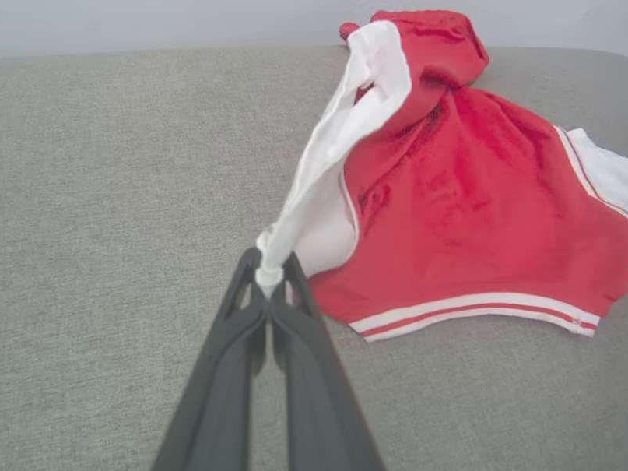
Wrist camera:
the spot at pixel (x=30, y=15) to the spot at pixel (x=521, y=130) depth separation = 4.2 inches
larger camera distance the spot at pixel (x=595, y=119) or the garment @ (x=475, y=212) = The spot at pixel (x=595, y=119)
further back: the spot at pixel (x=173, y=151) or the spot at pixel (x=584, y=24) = The spot at pixel (x=584, y=24)
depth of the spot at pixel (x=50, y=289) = 7.8 inches
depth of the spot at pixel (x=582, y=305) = 9.6 inches
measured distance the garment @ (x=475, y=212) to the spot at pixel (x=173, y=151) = 8.8 inches
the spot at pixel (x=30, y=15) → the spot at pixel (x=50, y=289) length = 17.6 inches
